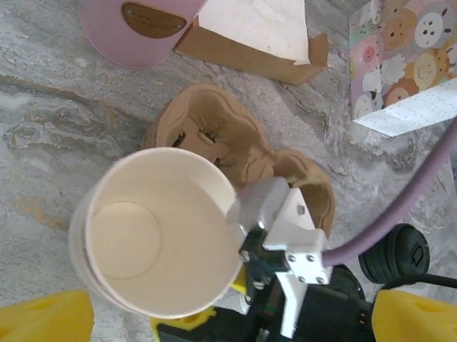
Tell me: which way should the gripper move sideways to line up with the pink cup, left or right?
left
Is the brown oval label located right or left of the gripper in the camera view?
left
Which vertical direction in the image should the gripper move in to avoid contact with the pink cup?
down
